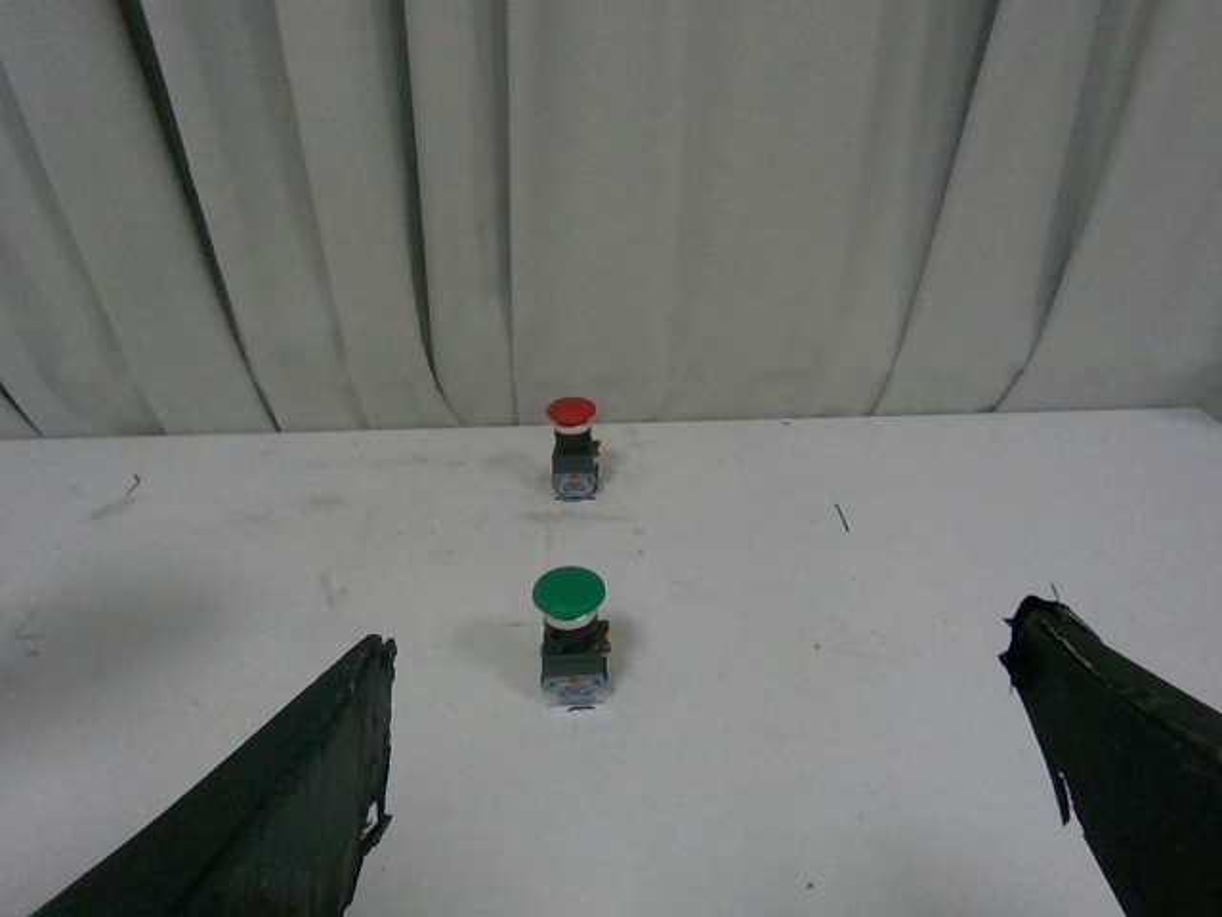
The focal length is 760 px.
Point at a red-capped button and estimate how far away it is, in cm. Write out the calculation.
Pixel: (569, 411)
Edge pixels: (547, 412), (594, 412)
Apparent size = 594 − 547 = 47 px
Physical size ≈ 3.6 cm
Depth = focal length × physical size / apparent size = 760 × 3.6 / 47 = 58.2 cm
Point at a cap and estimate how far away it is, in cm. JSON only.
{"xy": [569, 593], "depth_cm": 40.2}
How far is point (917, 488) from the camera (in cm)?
60.7
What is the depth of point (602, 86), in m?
0.532
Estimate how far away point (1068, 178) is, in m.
0.575
